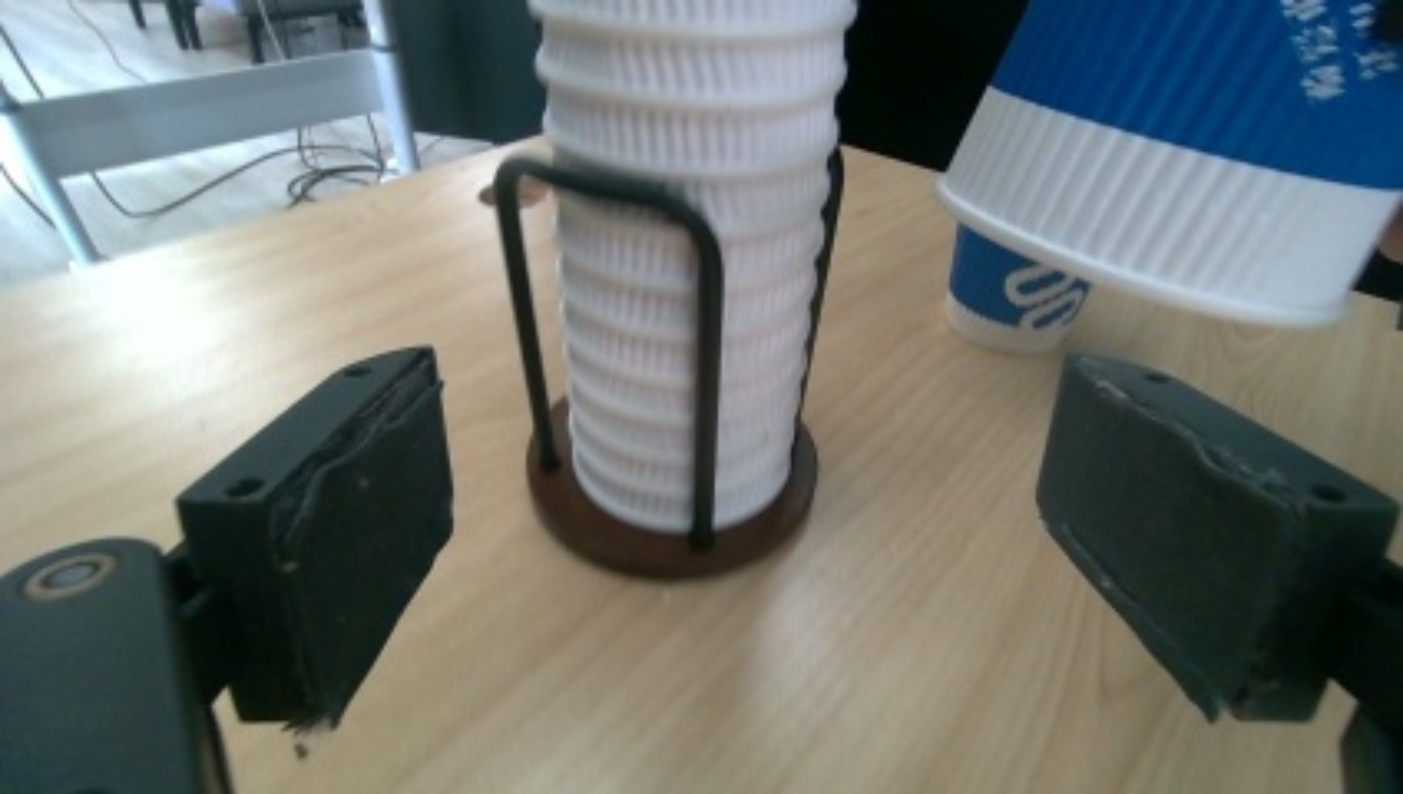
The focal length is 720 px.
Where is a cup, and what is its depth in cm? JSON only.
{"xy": [1014, 302], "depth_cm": 33.1}
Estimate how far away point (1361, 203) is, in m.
0.116
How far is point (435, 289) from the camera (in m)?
0.377
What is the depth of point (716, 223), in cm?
17.1
